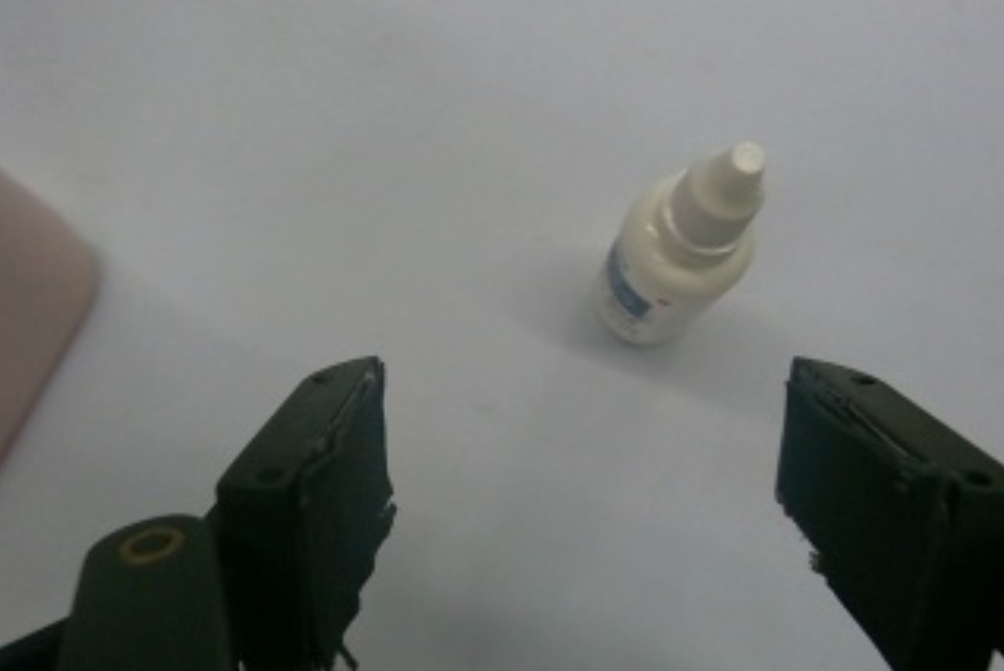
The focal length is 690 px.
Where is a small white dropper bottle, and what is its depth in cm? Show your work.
Position in the image: (678, 250)
Edges: (643, 193), (729, 289)
Size in the image = √((729 - 643)² + (289 - 193)²) = 129 px
True size ≈ 2.9 cm
Distance = focal length × true size / size in the image = 690 × 2.9 / 129 = 15.5 cm
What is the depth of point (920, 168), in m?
0.220
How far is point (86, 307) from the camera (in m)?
0.196
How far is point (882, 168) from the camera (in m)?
0.220
